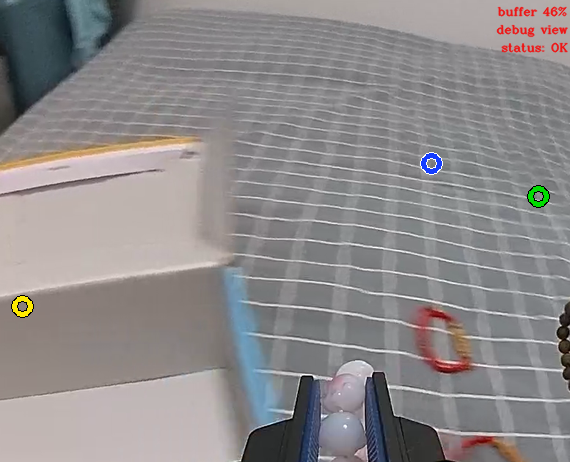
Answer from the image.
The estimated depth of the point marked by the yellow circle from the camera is 270 mm.
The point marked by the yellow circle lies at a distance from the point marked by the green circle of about 687 mm.
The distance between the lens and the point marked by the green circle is 628 mm.
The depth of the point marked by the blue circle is 679 mm.
